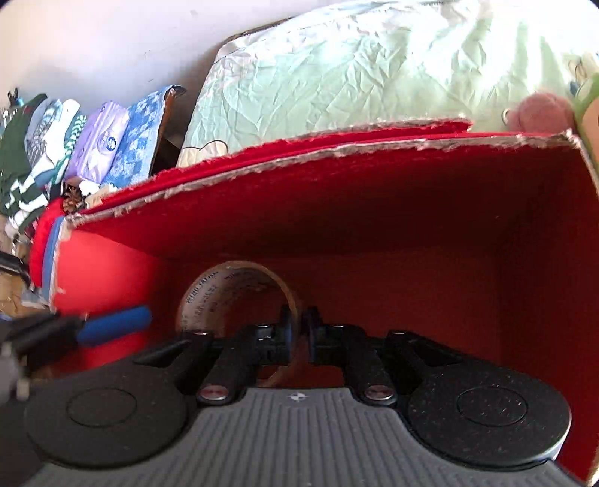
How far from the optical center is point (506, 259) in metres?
0.148

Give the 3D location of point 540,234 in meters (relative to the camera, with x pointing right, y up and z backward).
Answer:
(0.120, 0.005, -0.100)

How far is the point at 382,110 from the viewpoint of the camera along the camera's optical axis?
24.0 cm

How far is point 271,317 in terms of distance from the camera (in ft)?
0.617

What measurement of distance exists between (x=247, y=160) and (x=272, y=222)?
0.052 metres

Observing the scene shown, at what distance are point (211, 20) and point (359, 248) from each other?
0.465 meters

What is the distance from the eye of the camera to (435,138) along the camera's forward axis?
0.269ft

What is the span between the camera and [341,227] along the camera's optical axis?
0.516 feet

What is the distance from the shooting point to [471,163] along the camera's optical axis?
0.088 m

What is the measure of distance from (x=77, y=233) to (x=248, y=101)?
241 millimetres

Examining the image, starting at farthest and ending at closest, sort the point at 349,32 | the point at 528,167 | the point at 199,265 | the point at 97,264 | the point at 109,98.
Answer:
the point at 109,98
the point at 349,32
the point at 199,265
the point at 97,264
the point at 528,167

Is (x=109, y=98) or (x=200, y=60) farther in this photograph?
(x=109, y=98)

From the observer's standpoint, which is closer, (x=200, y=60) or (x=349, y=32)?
(x=349, y=32)

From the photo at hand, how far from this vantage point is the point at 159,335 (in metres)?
0.222

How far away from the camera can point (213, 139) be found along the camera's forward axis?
30.0cm

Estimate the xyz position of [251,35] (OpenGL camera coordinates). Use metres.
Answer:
(-0.077, 0.333, -0.351)

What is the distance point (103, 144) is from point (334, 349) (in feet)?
1.613

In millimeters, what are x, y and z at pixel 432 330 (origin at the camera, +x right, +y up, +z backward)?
(94, -61, -176)

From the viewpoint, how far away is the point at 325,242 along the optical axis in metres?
0.183

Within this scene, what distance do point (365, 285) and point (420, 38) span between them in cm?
30.5

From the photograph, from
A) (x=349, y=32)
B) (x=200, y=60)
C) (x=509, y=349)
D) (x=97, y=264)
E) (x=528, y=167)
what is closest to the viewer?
(x=528, y=167)

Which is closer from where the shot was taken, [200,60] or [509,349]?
[509,349]

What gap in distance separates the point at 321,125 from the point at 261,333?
0.219 metres
